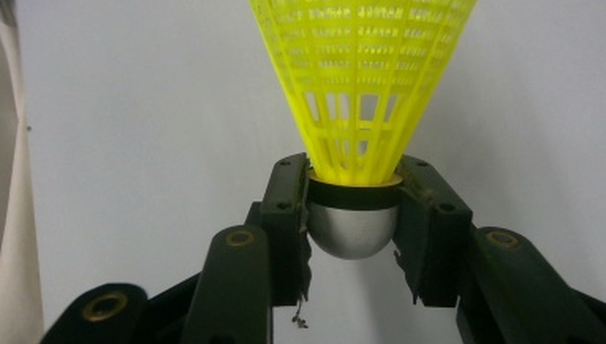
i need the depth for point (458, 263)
around 2.7 inches

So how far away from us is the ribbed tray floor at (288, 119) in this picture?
I can't see the ribbed tray floor here.

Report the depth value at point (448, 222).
around 2.6 inches

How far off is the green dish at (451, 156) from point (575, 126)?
I can't find the green dish in this picture.

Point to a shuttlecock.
(361, 72)

